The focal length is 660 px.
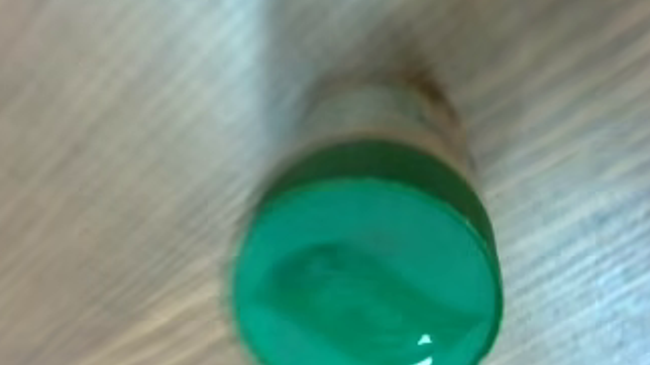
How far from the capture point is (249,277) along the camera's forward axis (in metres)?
0.160

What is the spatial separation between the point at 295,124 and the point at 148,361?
127 millimetres

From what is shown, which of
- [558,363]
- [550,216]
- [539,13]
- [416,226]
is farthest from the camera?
[558,363]

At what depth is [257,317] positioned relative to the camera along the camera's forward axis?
6.47 inches

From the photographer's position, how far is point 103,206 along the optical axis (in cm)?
25.3

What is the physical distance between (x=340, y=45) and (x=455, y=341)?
0.106m

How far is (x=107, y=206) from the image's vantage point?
253 millimetres

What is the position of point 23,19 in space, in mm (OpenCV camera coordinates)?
(-105, -57, 226)

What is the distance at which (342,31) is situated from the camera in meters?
0.216

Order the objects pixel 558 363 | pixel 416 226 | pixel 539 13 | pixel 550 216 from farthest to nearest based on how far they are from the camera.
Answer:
1. pixel 558 363
2. pixel 550 216
3. pixel 539 13
4. pixel 416 226

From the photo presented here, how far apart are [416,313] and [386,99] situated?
2.94 inches

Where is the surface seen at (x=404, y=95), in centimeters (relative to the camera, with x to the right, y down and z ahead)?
(2.6, -2.9, 21.4)

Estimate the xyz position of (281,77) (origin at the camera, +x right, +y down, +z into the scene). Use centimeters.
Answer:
(-1.5, -3.6, 22.5)

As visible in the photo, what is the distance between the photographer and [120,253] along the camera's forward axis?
0.261 m

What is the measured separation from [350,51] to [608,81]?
8.6 centimetres

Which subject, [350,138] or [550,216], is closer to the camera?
[350,138]

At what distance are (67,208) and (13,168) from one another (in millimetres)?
25

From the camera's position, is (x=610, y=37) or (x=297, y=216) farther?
(x=610, y=37)

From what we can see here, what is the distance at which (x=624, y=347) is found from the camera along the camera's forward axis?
25.3 cm

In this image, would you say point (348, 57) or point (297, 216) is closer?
point (297, 216)

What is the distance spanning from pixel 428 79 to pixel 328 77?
0.034m

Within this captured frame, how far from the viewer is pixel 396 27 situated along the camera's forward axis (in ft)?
0.700

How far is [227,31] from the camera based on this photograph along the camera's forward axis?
8.67 inches
